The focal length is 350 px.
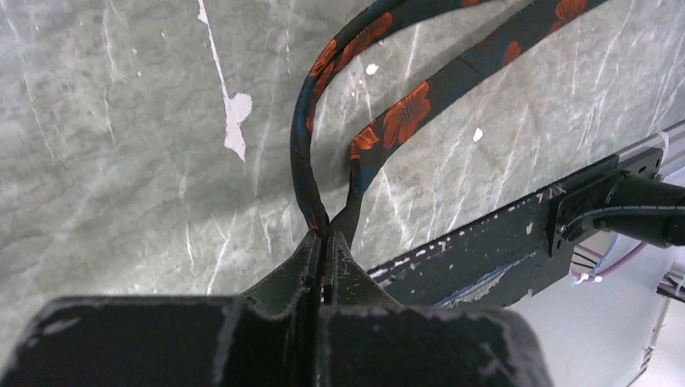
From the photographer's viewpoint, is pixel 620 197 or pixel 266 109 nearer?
pixel 266 109

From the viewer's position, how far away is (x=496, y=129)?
26.8cm

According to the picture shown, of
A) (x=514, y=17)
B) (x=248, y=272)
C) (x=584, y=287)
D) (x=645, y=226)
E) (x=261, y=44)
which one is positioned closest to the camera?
(x=261, y=44)

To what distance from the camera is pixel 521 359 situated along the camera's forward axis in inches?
1.21

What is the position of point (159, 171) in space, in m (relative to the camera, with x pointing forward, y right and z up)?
(0.163, -0.086, 0.012)

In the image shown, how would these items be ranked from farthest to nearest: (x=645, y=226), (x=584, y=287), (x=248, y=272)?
(x=584, y=287) > (x=645, y=226) > (x=248, y=272)

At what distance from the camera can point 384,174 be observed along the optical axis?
0.750 ft

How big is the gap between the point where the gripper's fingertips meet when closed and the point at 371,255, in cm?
10.2

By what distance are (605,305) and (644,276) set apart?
4.33 inches

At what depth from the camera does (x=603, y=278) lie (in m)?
0.460

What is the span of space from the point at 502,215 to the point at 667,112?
283mm

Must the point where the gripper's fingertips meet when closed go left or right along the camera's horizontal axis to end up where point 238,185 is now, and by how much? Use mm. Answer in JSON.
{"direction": "left", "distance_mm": 48}

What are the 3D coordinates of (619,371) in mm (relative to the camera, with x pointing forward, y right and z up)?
(641, 517, -327)

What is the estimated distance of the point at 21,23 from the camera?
0.126m

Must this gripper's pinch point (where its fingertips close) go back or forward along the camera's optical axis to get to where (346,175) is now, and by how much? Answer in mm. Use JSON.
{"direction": "forward", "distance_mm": 66}

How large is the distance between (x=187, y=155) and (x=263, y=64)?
0.189 ft

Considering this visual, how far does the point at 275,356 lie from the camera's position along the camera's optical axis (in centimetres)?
5.1

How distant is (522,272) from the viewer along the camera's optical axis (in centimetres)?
34.6

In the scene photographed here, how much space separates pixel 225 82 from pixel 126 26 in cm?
4.4

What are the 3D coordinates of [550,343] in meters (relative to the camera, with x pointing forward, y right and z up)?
(0.441, 0.267, -0.190)

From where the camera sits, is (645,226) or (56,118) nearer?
(56,118)

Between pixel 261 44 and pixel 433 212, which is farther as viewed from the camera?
pixel 433 212

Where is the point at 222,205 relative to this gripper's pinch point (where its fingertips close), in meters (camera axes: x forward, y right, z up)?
(0.034, -0.056, 0.012)

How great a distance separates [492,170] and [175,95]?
234 mm

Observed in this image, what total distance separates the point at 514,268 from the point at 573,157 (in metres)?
0.121

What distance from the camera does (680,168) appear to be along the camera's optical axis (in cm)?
46.8

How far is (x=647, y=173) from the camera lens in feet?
1.324
